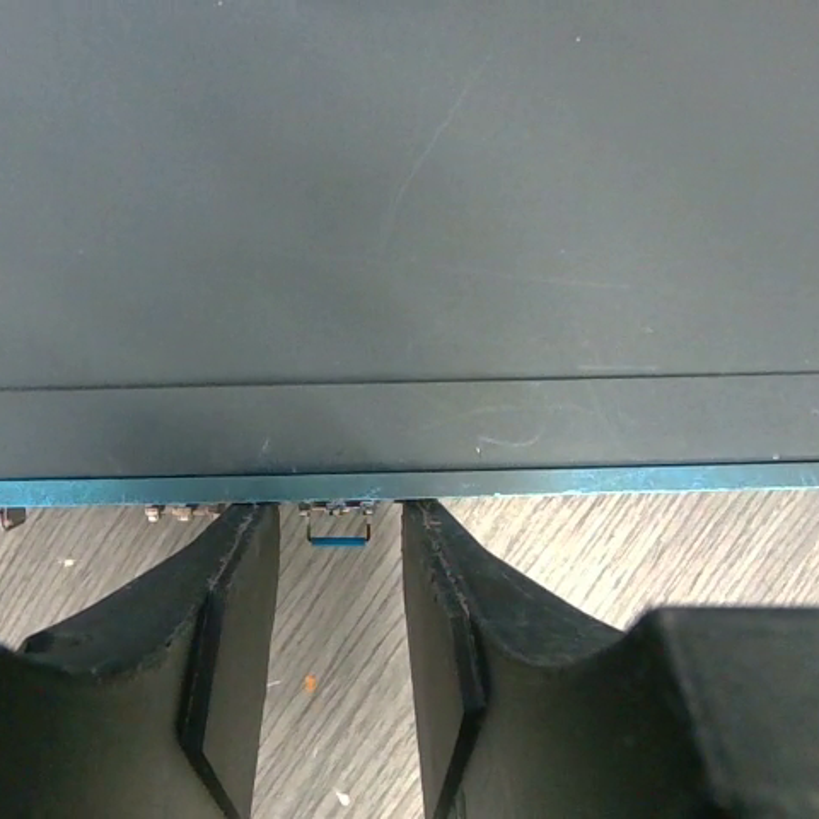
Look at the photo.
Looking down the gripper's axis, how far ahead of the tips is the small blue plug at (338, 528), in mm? 6 mm
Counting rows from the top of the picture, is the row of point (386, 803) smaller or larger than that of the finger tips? larger
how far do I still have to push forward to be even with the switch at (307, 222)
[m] 0.022 m
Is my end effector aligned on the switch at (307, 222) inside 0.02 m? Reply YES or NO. NO
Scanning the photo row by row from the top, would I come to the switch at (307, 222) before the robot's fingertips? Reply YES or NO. YES
